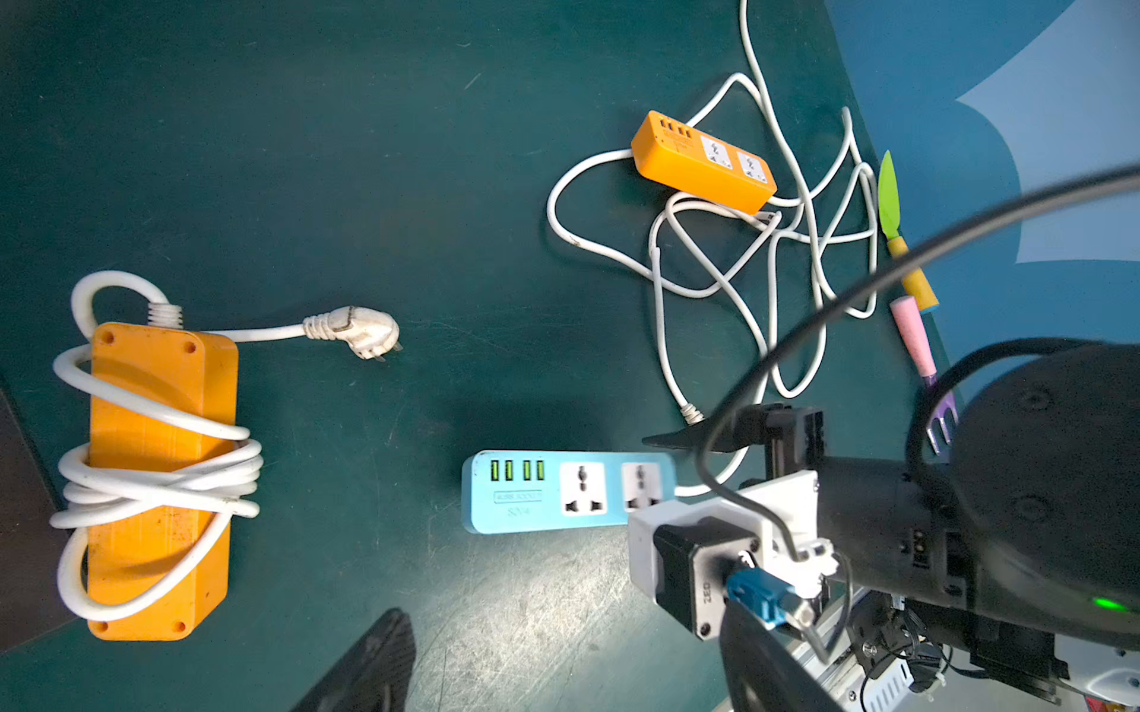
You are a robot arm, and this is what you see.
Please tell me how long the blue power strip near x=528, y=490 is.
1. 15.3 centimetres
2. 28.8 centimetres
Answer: 1. 15.3 centimetres
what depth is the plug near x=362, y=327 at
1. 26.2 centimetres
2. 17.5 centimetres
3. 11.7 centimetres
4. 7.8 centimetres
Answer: 1. 26.2 centimetres
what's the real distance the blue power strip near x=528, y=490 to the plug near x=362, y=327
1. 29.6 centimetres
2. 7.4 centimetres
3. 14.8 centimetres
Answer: 3. 14.8 centimetres
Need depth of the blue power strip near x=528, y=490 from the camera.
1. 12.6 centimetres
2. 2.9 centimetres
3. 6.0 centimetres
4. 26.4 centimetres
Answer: 4. 26.4 centimetres
